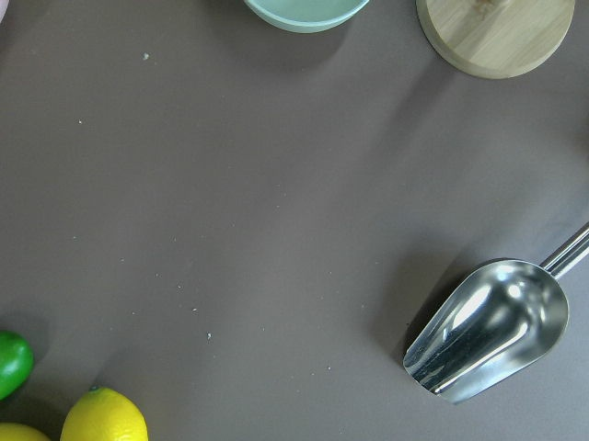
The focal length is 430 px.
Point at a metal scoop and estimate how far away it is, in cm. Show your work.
Pixel: (488, 326)
Edges: (472, 272), (549, 348)
Apparent size = √((549 - 472)² + (348 - 272)²) = 108 px
Real size ≈ 9.5 cm
Distance = focal length × real size / apparent size = 430 × 9.5 / 108 = 37.8 cm
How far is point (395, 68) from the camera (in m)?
0.39
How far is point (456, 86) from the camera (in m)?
0.40
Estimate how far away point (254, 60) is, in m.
0.38
